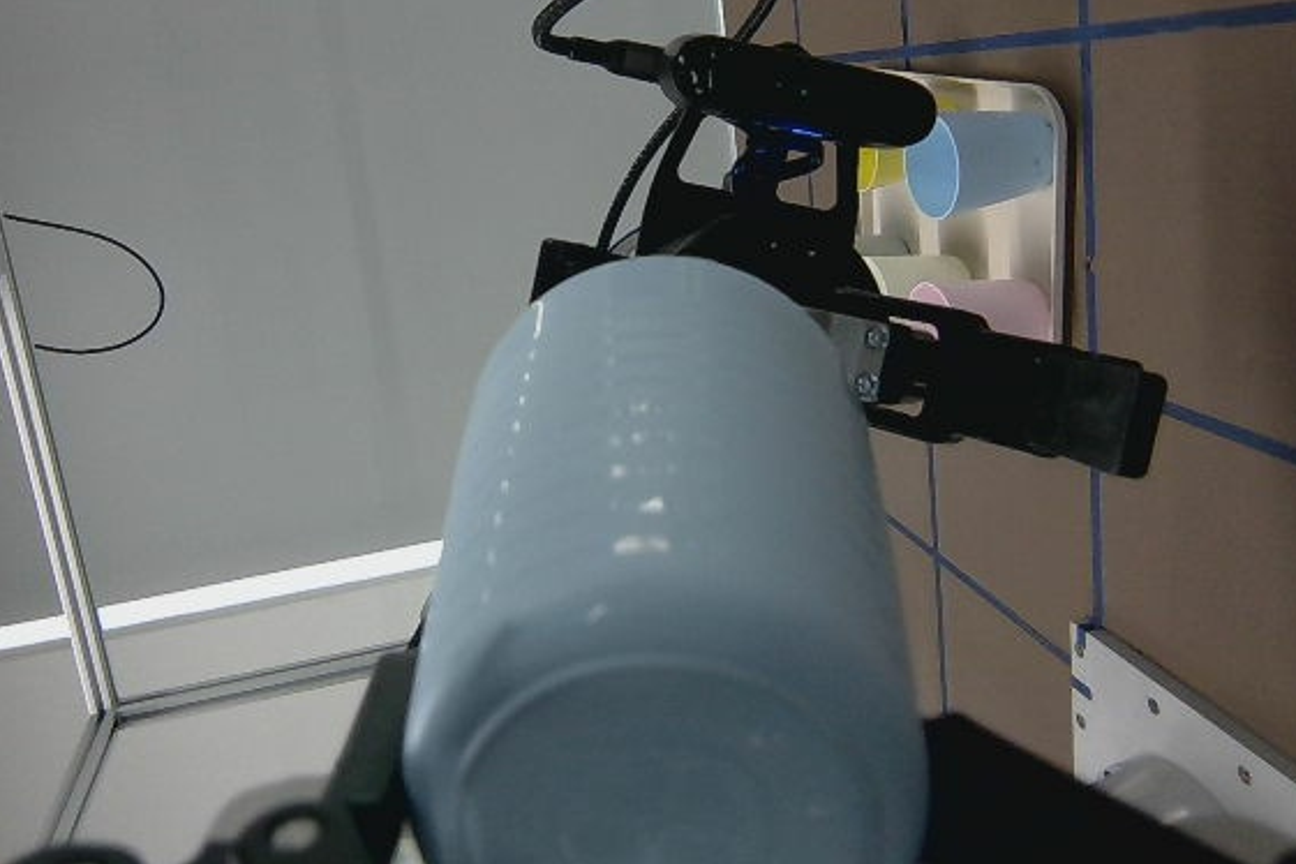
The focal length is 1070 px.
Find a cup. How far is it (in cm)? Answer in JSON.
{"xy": [982, 160], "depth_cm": 72.6}
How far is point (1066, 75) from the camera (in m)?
0.731
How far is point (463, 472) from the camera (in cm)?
14.8
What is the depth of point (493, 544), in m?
0.125
